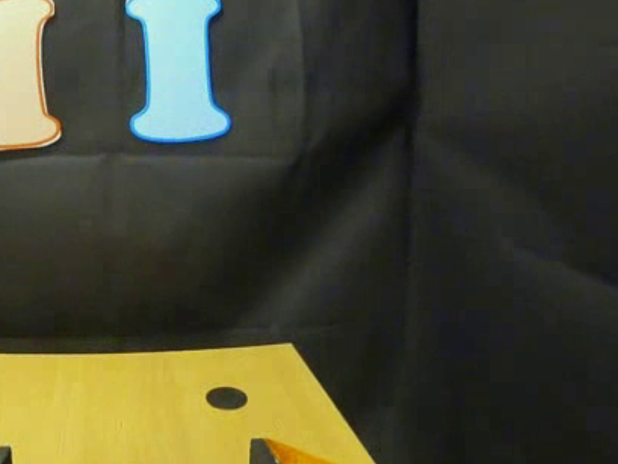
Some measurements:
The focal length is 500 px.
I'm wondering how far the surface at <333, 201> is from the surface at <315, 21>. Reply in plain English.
A straight line from the surface at <315, 21> to the surface at <333, 201> would be 0.359 meters long.
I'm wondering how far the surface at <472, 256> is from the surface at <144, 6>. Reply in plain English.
A straight line from the surface at <144, 6> to the surface at <472, 256> would be 0.711 meters long.
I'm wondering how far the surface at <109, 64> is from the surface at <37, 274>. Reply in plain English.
A straight line from the surface at <37, 274> to the surface at <109, 64> would be 0.426 meters long.
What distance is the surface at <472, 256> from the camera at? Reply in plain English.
The camera is separated from the surface at <472, 256> by 0.841 meters.
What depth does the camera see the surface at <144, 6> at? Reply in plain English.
Measured from the camera, the surface at <144, 6> is 0.721 meters away.
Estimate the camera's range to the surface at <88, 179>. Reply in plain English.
The depth of the surface at <88, 179> is 0.746 meters.
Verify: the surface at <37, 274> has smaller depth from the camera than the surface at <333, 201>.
yes
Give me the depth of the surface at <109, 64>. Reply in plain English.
The camera is separated from the surface at <109, 64> by 0.724 meters.
